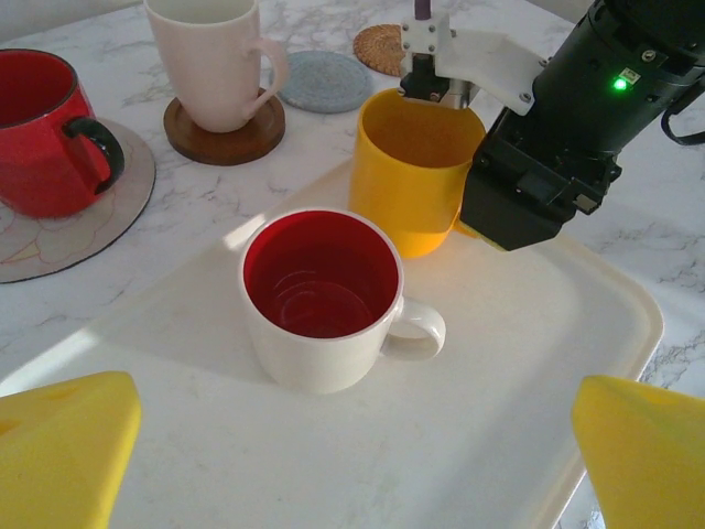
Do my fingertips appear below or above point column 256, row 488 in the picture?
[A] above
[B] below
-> A
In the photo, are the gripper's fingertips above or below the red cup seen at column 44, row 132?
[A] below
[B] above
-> A
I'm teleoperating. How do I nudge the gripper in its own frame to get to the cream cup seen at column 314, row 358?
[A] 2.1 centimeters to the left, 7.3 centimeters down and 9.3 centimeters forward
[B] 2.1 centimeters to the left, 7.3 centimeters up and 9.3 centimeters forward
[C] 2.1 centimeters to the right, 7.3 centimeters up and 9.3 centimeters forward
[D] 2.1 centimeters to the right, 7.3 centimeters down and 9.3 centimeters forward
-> A
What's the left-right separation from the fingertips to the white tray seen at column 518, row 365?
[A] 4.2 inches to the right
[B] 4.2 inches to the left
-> A
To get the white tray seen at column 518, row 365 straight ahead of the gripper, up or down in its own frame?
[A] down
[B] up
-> A
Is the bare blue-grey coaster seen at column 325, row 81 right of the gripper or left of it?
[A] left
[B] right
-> A
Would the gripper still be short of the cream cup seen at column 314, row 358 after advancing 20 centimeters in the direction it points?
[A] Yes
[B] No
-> B
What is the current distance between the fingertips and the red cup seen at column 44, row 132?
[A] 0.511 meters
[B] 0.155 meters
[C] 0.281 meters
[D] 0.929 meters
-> C
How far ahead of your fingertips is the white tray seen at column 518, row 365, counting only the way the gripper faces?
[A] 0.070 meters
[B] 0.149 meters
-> B
